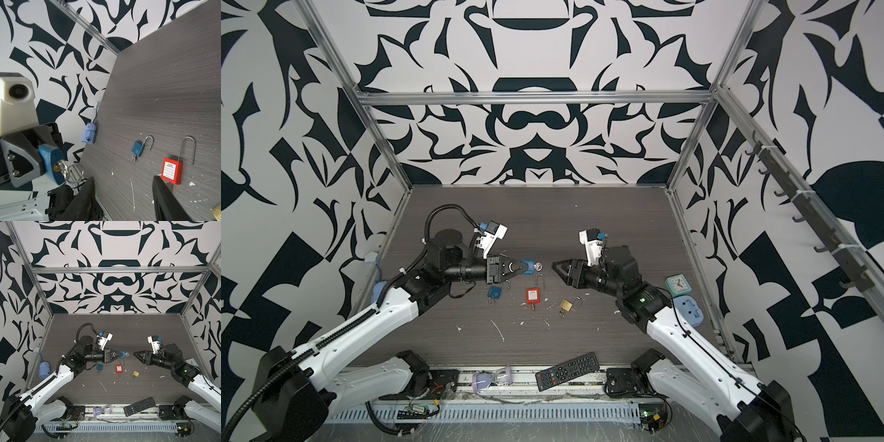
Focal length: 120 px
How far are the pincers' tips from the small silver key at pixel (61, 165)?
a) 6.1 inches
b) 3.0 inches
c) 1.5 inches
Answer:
b)
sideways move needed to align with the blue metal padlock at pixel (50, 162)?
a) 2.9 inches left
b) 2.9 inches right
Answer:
a)
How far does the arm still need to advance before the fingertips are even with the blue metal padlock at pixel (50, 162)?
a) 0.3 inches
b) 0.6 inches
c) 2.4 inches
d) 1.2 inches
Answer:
d)
